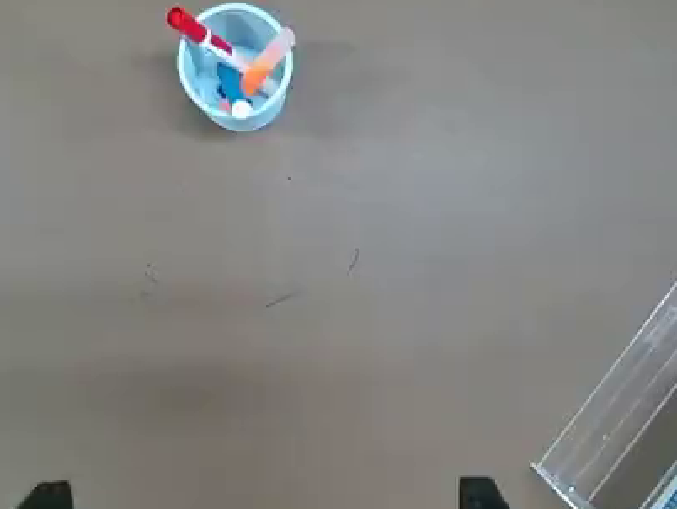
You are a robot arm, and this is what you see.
Compute the depth of the spot at pixel <147, 346> in camera coordinates.
Close to 609 mm.
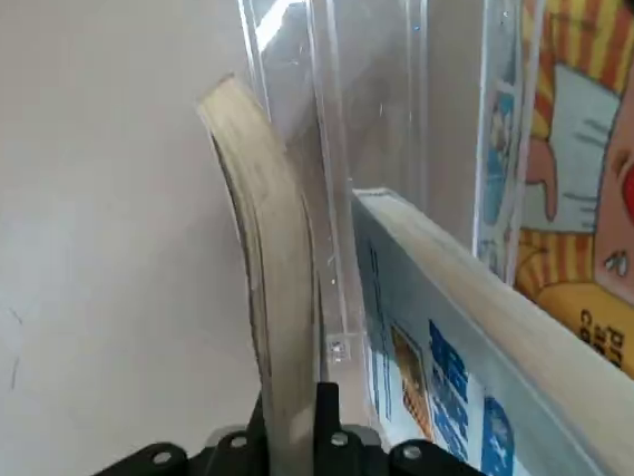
Compute the depth of the spot at pixel <403, 416> in camera coordinates.
Close to 238 mm.
